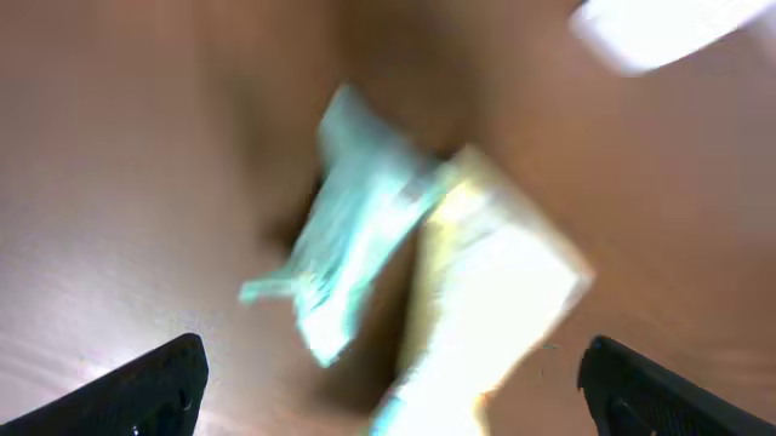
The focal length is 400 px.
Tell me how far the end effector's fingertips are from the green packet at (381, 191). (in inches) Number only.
6.0
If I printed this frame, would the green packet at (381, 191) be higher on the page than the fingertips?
yes
